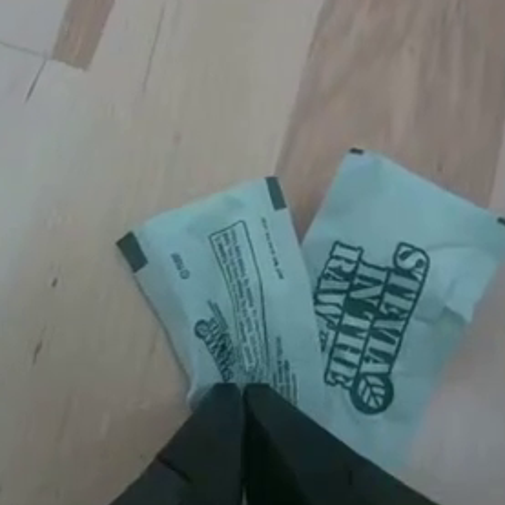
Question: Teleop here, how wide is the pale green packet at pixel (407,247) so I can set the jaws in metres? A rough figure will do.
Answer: 0.03 metres.

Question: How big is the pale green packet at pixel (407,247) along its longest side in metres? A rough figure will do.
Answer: 0.05 metres.

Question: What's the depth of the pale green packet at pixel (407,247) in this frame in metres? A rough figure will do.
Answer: 0.11 metres.

